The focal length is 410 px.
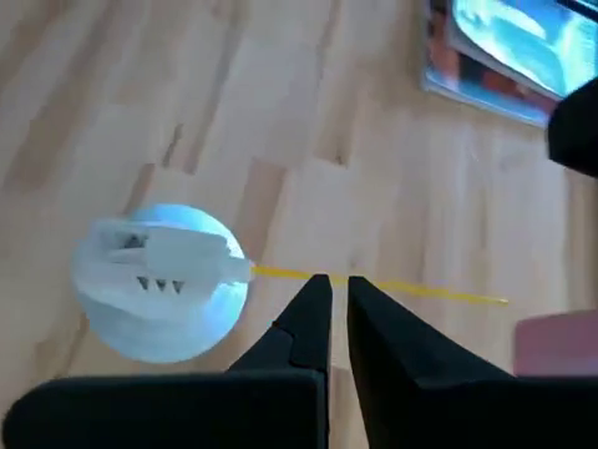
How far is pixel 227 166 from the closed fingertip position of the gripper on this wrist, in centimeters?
27.0

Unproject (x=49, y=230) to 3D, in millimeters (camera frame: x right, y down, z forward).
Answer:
(-188, 4, 307)

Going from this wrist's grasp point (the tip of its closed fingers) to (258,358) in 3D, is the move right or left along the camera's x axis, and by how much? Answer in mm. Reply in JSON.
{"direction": "left", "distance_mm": 20}

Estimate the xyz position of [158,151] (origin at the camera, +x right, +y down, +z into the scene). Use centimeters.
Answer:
(-11.9, -6.2, 34.7)

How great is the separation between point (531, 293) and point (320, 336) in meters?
0.411

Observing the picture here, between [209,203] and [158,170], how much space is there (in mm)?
51

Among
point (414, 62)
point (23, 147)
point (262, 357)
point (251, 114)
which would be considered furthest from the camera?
point (414, 62)

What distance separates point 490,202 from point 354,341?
0.388 metres

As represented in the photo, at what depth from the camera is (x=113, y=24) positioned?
0.370 metres

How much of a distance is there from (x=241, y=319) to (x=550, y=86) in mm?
454

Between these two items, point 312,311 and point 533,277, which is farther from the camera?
point 533,277

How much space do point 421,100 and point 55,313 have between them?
398 millimetres

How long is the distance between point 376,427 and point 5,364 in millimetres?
299

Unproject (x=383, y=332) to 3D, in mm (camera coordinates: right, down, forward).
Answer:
(15, 19, 72)

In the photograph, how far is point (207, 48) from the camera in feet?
1.271

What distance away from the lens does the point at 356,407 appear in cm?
32.8

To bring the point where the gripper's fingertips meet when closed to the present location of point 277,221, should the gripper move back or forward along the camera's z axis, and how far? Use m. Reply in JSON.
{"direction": "forward", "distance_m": 0.247}

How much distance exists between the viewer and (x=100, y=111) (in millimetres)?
343

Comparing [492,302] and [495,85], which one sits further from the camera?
[495,85]

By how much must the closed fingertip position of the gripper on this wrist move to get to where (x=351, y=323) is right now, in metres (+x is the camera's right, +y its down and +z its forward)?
(-0.001, 0.004, -0.016)

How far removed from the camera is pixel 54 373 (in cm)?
28.2

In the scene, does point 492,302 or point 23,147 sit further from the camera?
point 492,302

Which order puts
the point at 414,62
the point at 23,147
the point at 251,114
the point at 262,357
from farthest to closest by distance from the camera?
the point at 414,62 → the point at 251,114 → the point at 23,147 → the point at 262,357

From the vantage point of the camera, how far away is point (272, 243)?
1.145 ft

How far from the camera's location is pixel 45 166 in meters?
0.320

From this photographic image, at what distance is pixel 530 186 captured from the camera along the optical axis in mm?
445

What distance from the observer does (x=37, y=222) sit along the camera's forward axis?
1.006 ft
